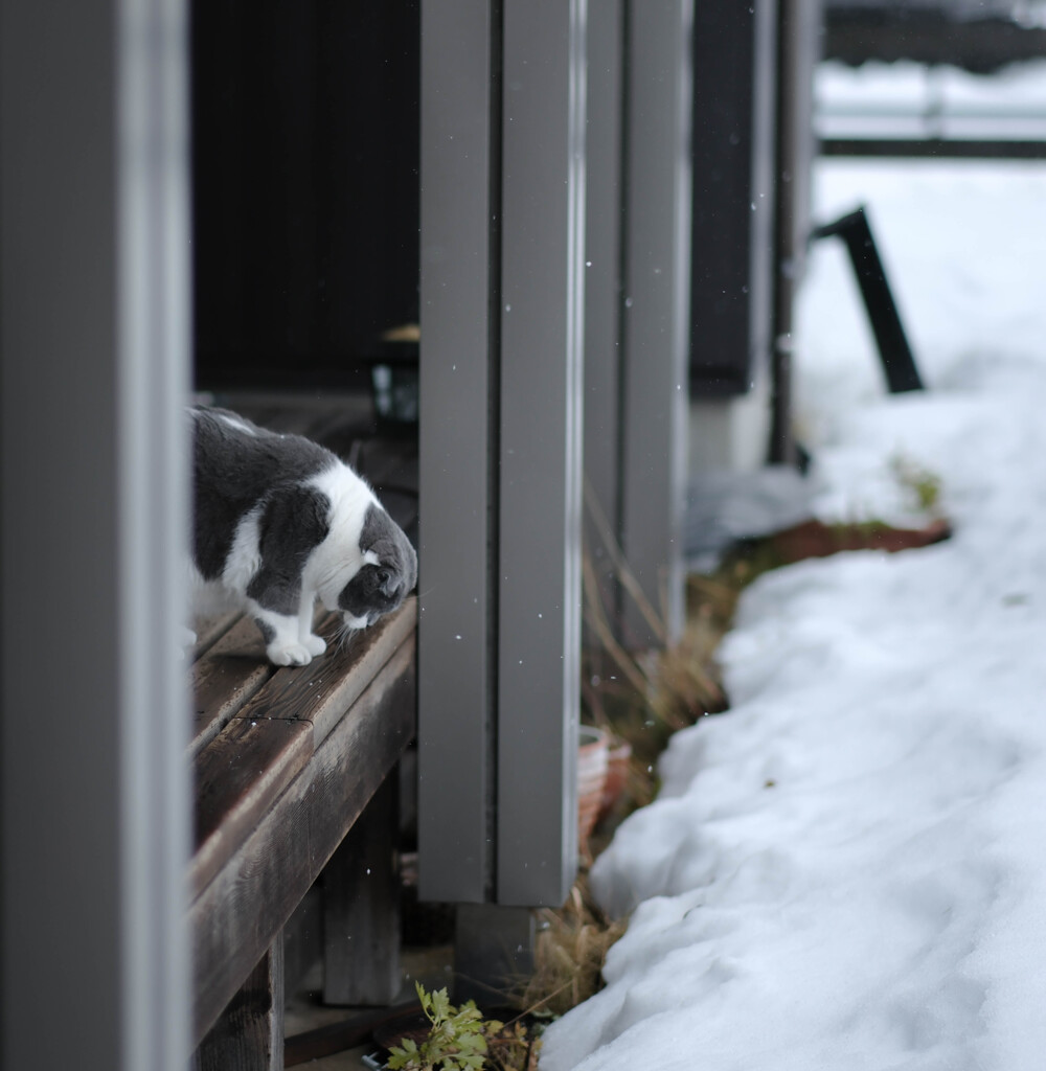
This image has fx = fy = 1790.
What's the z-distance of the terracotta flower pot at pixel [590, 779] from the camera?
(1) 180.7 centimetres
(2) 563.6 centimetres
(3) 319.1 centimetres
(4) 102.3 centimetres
3
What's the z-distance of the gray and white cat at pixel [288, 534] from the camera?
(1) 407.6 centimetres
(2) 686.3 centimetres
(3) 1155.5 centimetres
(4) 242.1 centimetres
4
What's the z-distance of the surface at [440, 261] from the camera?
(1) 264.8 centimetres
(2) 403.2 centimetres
1
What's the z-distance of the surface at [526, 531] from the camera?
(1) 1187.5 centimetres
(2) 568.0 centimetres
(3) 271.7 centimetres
3
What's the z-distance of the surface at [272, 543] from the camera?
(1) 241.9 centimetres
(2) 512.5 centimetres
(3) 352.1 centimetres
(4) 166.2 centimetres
1
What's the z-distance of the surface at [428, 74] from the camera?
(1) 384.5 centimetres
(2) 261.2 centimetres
2
